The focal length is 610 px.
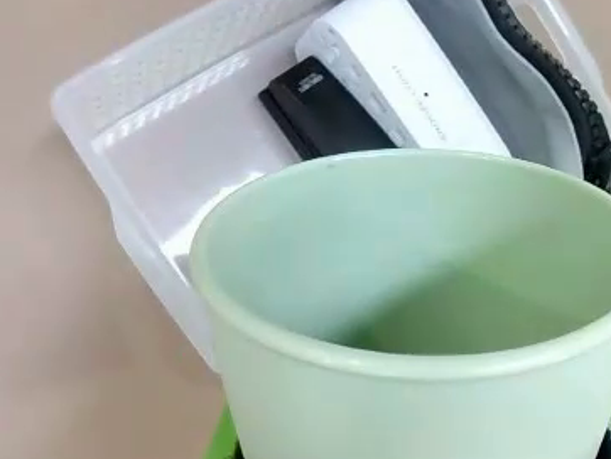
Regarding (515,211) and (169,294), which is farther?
(169,294)

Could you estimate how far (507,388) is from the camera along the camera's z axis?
0.264ft

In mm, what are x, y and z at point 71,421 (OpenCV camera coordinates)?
(-132, 105, 313)

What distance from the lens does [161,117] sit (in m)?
0.346

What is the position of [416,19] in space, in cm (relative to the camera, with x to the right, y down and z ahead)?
(5.9, -11.5, 31.8)

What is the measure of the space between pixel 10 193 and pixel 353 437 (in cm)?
29.0

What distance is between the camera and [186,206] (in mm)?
346

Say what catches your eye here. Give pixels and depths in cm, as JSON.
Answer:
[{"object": "cup", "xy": [424, 318], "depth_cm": 15.2}]

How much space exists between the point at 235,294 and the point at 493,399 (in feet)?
0.184

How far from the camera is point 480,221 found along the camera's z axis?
13.8 cm

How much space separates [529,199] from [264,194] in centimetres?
5.8

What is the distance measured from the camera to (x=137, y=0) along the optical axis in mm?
348

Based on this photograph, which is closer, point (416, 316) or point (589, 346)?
point (589, 346)

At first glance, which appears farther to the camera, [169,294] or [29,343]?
[29,343]

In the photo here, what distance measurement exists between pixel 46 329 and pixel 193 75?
0.166 metres

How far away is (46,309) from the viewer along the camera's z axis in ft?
1.037

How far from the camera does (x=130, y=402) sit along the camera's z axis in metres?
0.325

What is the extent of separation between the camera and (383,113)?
1.059ft
